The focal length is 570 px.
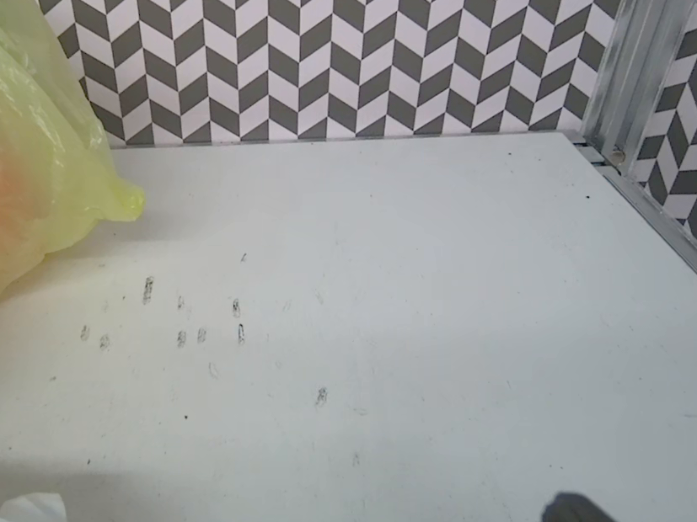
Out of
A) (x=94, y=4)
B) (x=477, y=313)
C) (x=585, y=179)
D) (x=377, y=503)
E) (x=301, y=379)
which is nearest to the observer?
(x=377, y=503)

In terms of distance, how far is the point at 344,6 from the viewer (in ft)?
1.466

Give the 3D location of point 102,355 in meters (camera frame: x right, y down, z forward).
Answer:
(-0.124, 0.046, 0.272)

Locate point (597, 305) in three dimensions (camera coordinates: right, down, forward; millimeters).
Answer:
(130, 20, 353)

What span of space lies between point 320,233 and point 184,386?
0.143m

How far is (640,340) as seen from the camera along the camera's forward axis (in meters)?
0.337

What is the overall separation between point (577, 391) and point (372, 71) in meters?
0.283

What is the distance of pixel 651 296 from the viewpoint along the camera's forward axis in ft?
1.205

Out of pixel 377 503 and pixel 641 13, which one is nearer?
pixel 377 503

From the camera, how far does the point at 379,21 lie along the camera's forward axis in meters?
0.459

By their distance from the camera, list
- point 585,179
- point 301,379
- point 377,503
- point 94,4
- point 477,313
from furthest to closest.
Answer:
point 585,179 > point 94,4 > point 477,313 > point 301,379 > point 377,503

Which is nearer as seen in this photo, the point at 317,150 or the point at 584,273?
the point at 584,273

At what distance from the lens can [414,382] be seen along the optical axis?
0.291 metres

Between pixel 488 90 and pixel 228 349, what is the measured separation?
33.5 cm

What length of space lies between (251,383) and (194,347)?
0.118 ft

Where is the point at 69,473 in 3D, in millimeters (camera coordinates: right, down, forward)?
(-116, 84, 224)

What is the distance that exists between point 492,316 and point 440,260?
45mm

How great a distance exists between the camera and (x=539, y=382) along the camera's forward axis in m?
0.303

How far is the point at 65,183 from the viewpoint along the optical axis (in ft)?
0.863

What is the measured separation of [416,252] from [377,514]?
0.167 m

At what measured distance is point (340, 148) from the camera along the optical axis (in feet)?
1.514

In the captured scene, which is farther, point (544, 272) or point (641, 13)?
point (641, 13)

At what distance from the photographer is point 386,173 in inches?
17.24
